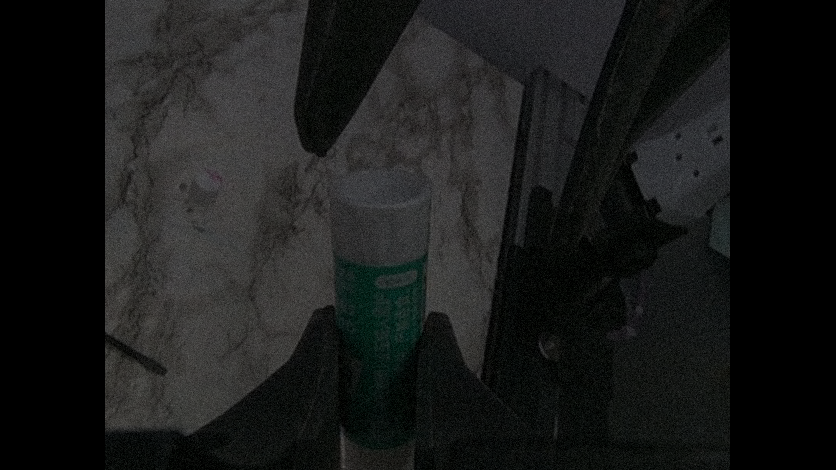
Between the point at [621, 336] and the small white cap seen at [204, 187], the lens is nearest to the small white cap seen at [204, 187].
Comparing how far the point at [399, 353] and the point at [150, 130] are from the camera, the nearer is the point at [399, 353].
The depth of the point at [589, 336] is 0.57 m.
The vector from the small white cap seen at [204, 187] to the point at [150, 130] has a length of 0.07 m.
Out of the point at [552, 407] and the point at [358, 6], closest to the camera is the point at [358, 6].
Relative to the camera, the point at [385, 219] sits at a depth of 0.11 m.
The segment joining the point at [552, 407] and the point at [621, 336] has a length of 0.14 m.
